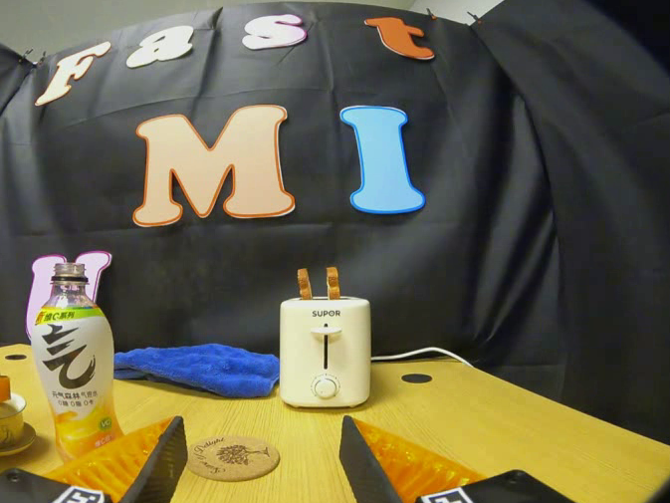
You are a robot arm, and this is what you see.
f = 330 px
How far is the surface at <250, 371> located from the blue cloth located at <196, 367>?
0.095m.
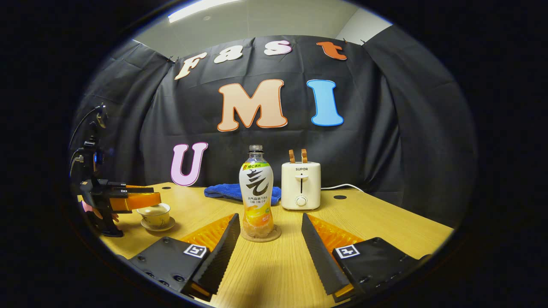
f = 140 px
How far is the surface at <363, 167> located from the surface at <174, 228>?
0.928m.
